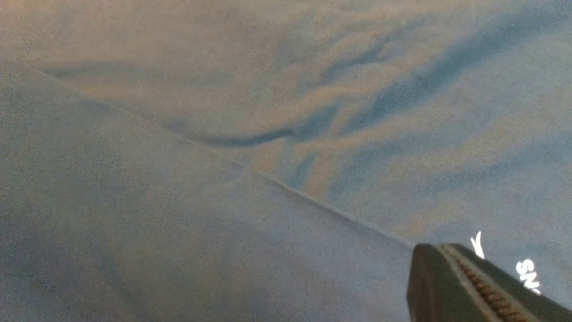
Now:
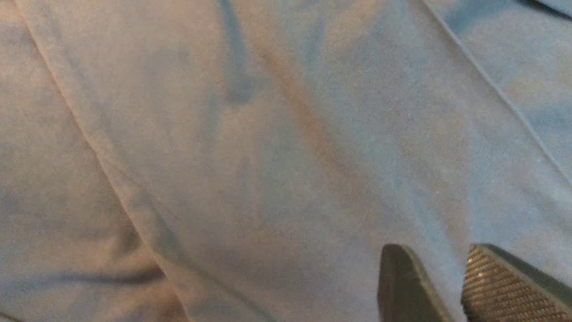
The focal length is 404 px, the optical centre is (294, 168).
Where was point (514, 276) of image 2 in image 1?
on the gripper
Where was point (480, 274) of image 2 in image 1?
on the gripper
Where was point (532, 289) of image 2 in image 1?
on the gripper
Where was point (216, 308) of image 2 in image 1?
out of view
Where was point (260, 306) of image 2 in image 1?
out of view
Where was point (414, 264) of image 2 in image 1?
on the gripper
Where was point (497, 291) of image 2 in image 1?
on the gripper
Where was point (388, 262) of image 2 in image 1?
on the gripper
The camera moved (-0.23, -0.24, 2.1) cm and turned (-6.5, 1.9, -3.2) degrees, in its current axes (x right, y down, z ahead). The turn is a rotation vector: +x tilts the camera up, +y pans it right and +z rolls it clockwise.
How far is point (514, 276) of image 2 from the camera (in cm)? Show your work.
In image 1: it moves with the camera, so can't triangulate
Depth ≈ 9.2 cm
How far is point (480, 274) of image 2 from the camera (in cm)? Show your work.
In image 1: it moves with the camera, so can't triangulate
Depth ≈ 10.4 cm
